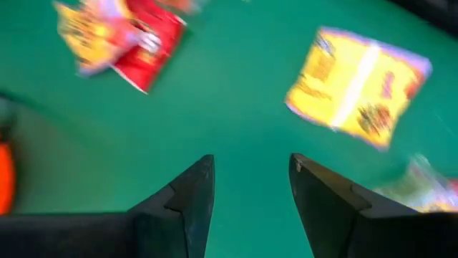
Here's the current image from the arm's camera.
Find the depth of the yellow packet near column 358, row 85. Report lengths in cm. It's about 17.5 cm away.
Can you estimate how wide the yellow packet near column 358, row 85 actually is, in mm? 82 mm
